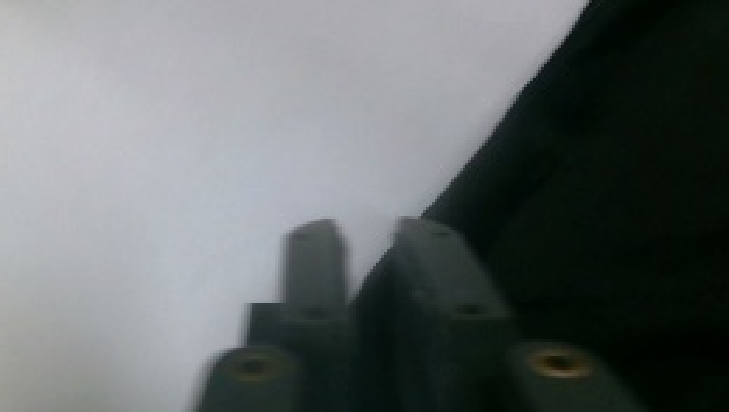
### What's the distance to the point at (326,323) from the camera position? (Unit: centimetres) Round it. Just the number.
7

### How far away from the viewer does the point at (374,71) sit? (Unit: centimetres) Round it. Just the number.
15

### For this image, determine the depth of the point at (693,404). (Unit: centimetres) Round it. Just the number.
9

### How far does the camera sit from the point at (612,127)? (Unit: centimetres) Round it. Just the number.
12

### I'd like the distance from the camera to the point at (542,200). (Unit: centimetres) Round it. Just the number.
11

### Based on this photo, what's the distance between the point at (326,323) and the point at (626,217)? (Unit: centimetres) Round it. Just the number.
6

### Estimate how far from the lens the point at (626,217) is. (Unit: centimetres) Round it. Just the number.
11

